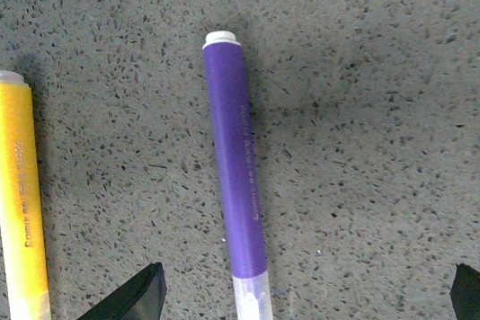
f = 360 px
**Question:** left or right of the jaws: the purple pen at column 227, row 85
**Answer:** Left, no doubt.

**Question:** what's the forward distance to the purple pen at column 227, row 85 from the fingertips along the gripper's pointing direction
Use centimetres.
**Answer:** Around 7 cm to go.

